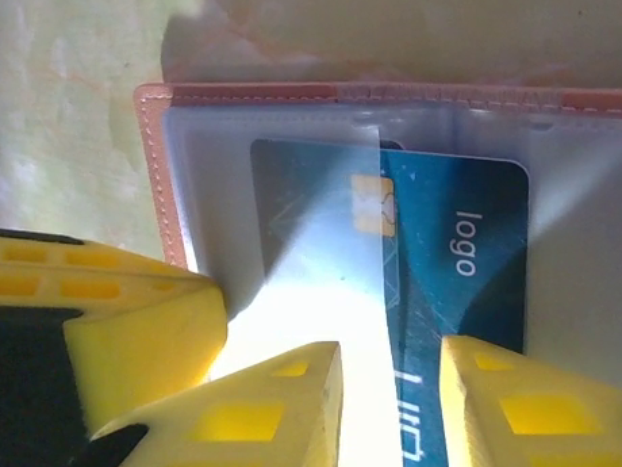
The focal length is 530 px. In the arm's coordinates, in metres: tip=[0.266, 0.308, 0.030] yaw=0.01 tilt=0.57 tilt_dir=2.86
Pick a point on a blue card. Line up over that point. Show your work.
Blue card: pixel (467, 224)
Going straight down, the gripper lands at: (418, 336)
Offset right in the image ≈ 0.009 m
Offset up in the image ≈ 0.024 m
Image right, in the arm's axes = (cos(yaw), sin(yaw)) = (cos(0.01), sin(0.01)) = (1.000, 0.010)
Image up, in the arm's axes = (-sin(yaw), cos(yaw)) = (-0.010, 1.000)
Move = offset right × image right + offset up × image up = 0.009 × (1.000, 0.010) + 0.024 × (-0.010, 1.000) = (0.009, 0.024) m
Goal = tip + move = (0.266, 0.308) + (0.009, 0.024) = (0.275, 0.332) m
Length of the move = √(0.009² + 0.024²) = 0.026 m
Lined up before moving (within 0.02 m)? 0.026 ≥ 0.02, so no
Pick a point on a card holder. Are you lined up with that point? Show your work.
Card holder: pixel (553, 100)
Going straight down, the gripper lands at: (418, 336)
Offset right in the image ≈ 0.021 m
Offset up in the image ≈ 0.046 m
Image right, in the arm's axes = (cos(yaw), sin(yaw)) = (cos(0.01), sin(0.01)) = (1.000, 0.010)
Image up, in the arm's axes = (-sin(yaw), cos(yaw)) = (-0.010, 1.000)
Move = offset right × image right + offset up × image up = 0.021 × (1.000, 0.010) + 0.046 × (-0.010, 1.000) = (0.021, 0.046) m
Goal = tip + move = (0.266, 0.308) + (0.021, 0.046) = (0.287, 0.354) m
Length of the move = √(0.021² + 0.046²) = 0.051 m
Lined up (within 0.02 m)? 0.051 ≥ 0.02, so no
